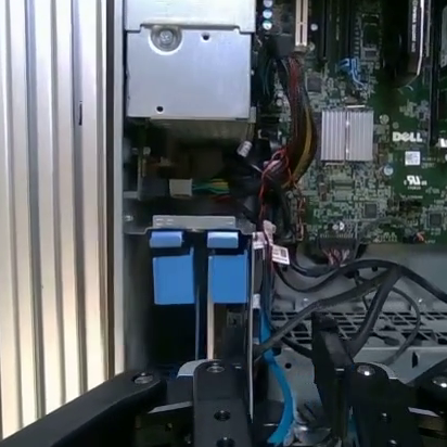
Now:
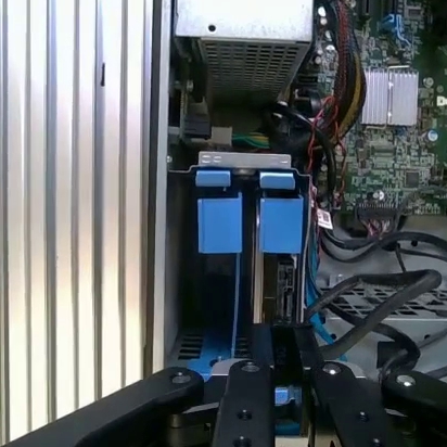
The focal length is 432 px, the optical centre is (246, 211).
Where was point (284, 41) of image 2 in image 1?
[226, 118]
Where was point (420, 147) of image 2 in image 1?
[377, 180]
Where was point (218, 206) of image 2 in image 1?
[171, 263]
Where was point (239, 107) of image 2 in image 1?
[206, 148]
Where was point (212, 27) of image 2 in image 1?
[160, 108]
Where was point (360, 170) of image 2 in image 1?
[321, 203]
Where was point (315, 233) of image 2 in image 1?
[270, 271]
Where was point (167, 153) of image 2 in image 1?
[124, 215]
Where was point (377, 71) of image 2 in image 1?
[335, 110]
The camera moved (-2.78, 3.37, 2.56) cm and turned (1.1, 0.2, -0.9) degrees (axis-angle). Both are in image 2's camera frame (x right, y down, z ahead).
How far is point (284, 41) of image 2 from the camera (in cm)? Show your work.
In image 1: (226, 118)
Lens distortion: small
Corrected for the turn = (226, 118) rotated by (-1.1, -0.2, 0.9) degrees = (226, 126)
Shift in y = 126 − 41 = 85 px
Pixels from centre = 126 − 211 = -85 px
Depth = (focal length × move down − pixels from centre × move ahead) / shift = (432 × 3.37 − (-85) × 2.56) / 85 = (1455.84 − (-217.6)) / 85 = 1673.44 / 85 = 19.7 cm
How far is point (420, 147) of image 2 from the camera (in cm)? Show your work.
In image 1: (377, 180)
Lens distortion: small
Corrected for the turn = (377, 180) rotated by (-1.1, -0.2, 0.9) degrees = (376, 190)
Shift in x = 376 − 420 = -44 px
Pixels from centre = 376 − 246 = 130 px
Depth = (focal length × move right − pixels from centre × move ahead) / shift = (432 × (-2.78) − 130 × 2.56) / (-44) = (-1200.96 − 332.8) / (-44) = -1533.76 / (-44) = 34.9 cm
